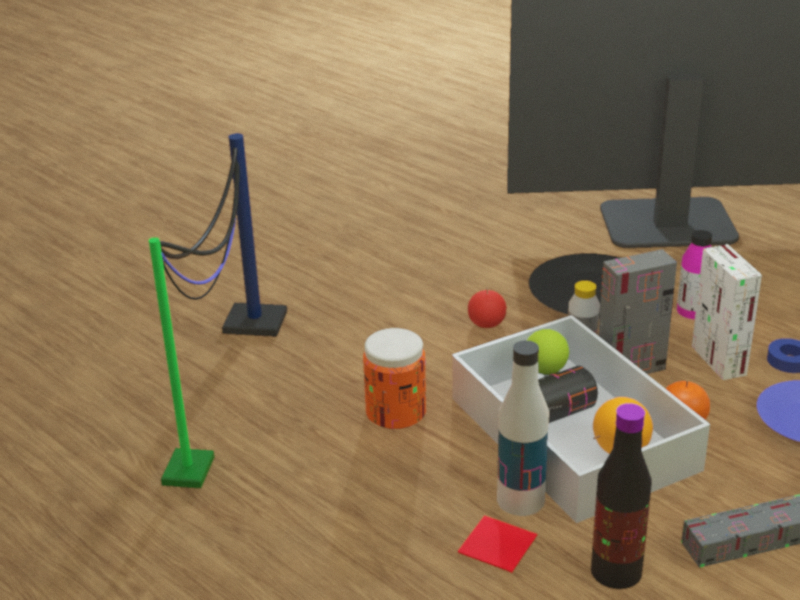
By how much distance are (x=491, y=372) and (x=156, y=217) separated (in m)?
0.801

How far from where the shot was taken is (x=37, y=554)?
4.821 ft

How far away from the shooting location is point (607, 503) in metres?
1.339

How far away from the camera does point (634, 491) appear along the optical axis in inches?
52.04

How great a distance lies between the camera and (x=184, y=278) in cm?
152.9

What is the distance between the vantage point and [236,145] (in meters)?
1.734

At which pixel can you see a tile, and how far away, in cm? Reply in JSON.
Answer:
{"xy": [497, 543], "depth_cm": 146.0}

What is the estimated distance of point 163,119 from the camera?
2.614 meters

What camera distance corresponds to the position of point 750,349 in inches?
67.87

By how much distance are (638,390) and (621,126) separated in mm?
576

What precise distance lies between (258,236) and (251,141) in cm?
41.7

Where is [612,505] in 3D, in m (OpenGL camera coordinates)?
(0.234, -0.226, -1.335)

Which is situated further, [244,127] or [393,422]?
[244,127]

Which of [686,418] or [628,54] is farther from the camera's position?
[628,54]

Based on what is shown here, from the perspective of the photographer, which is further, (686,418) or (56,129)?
(56,129)

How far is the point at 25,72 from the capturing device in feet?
9.454

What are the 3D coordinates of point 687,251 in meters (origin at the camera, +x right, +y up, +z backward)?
(0.437, 0.074, -1.845)

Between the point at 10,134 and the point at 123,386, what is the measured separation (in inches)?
40.24
